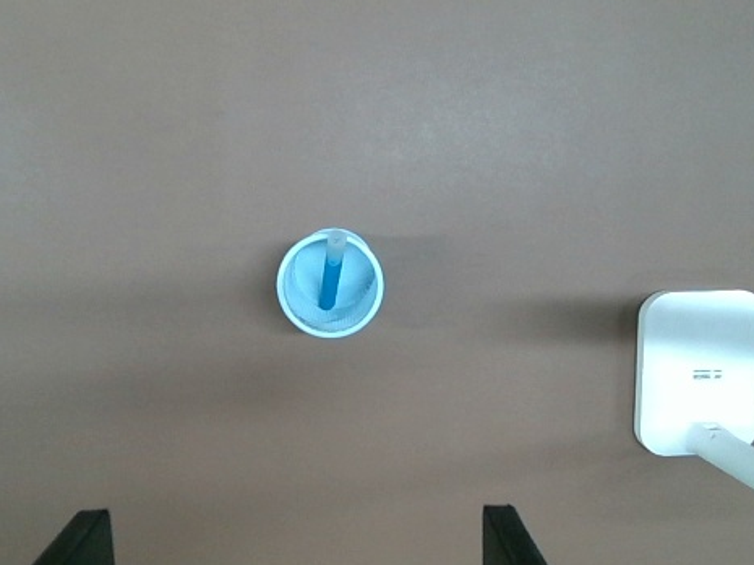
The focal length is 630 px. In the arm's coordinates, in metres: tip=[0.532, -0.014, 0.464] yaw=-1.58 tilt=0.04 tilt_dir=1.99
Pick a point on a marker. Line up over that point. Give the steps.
Marker: at (331, 275)
Going straight down, the gripper lands at: (341, 287)
Offset right in the picture ≈ -0.008 m
Offset up in the picture ≈ 0.015 m
Picture right, in the arm's axes = (cos(yaw), sin(yaw)) = (cos(-1.58), sin(-1.58)) = (-0.009, -1.000)
Picture up, in the arm's axes = (-sin(yaw), cos(yaw)) = (1.000, -0.009)
Move = offset right × picture right + offset up × picture up = -0.008 × (-0.009, -1.000) + 0.015 × (1.000, -0.009) = (0.015, 0.008) m
Goal = tip + move = (0.532, -0.014) + (0.015, 0.008) = (0.547, -0.006) m
Length of the move = √(0.015² + 0.008²) = 0.017 m
Lined up before moving (within 0.02 m)? 0.017 < 0.02, so yes
